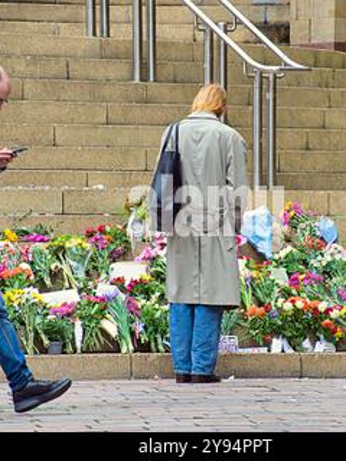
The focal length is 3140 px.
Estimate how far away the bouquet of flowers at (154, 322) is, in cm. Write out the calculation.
Edges: (153, 299), (154, 352)
Physical span: about 32.2 cm
Apparent span = sqrt((154 - 153)^2 + (352 - 299)^2) = 53 px
Distance = focal length * physical span / apparent span = 3140 * 32.2 / 53 = 1907.7 cm
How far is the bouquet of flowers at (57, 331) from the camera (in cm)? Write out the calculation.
Edges: (61, 303), (60, 353)
Physical span: about 29.6 cm
Apparent span = sqrt((61 - 60)^2 + (353 - 303)^2) = 50 px
Distance = focal length * physical span / apparent span = 3140 * 29.6 / 50 = 1858.9 cm
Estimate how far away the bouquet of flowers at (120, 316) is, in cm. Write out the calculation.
Edges: (113, 289), (129, 353)
Physical span: about 39.8 cm
Apparent span = sqrt((129 - 113)^2 + (353 - 289)^2) = 66 px
Distance = focal length * physical span / apparent span = 3140 * 39.8 / 66 = 1893.5 cm
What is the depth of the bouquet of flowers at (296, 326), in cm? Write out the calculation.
Edges: (297, 296), (297, 350)
Physical span: about 32.9 cm
Apparent span = 350 - 296 = 54 px
Distance = focal length * physical span / apparent span = 3140 * 32.9 / 54 = 1913.1 cm
